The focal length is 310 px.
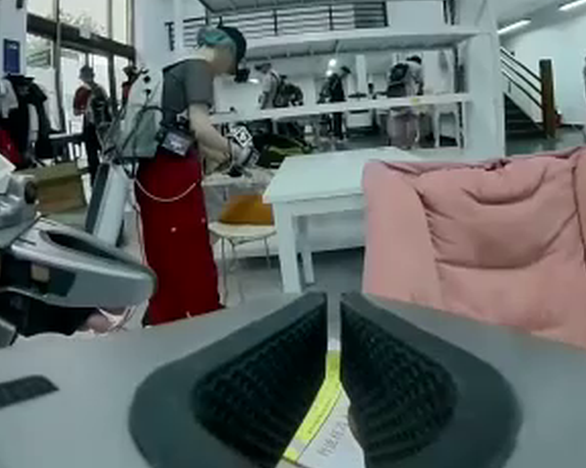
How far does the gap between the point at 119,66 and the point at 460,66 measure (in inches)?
275.86

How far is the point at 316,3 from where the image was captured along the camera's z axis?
191.3cm

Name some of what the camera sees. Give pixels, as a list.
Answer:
- book [326,430]

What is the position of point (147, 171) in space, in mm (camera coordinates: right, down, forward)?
(-573, -218, 1151)

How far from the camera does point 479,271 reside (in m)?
0.602

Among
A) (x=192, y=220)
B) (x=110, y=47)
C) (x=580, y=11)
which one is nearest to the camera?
(x=192, y=220)

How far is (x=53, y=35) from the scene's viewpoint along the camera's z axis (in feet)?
12.990

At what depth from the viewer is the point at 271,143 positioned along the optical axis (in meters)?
1.932

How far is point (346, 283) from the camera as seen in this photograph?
1846 millimetres

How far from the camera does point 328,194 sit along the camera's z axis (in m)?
0.910

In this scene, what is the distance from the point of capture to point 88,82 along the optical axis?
330.9 centimetres

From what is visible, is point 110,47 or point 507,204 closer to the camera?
point 507,204

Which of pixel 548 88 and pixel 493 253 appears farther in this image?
pixel 548 88

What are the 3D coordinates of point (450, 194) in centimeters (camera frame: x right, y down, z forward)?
(33.0, -7.1, 59.5)

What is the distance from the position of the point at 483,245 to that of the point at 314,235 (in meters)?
1.603

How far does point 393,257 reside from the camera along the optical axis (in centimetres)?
54.3

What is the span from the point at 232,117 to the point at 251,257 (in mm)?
967

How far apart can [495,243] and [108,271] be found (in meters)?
0.659
